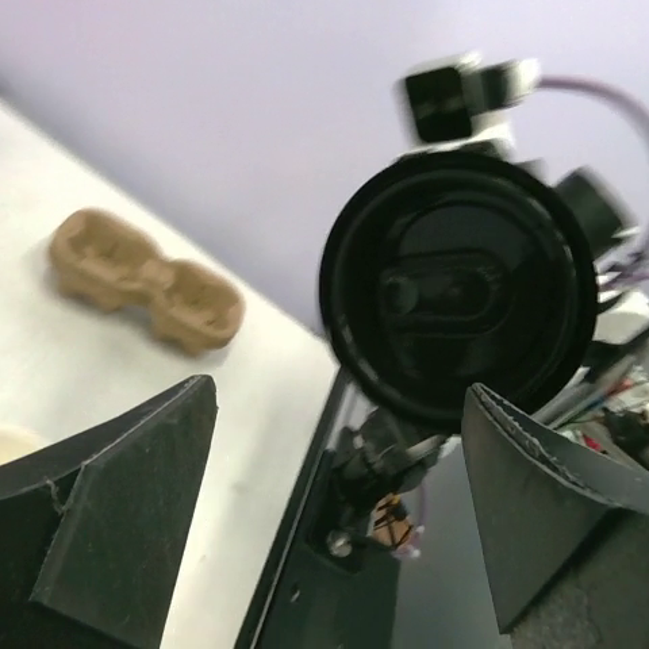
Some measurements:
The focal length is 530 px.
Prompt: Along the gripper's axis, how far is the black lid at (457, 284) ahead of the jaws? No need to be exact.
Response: 0.05 m.

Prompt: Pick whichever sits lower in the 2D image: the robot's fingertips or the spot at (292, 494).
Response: The spot at (292, 494).

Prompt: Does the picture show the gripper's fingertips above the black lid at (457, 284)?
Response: No.

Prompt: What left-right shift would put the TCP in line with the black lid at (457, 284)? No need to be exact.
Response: 0.04 m right.

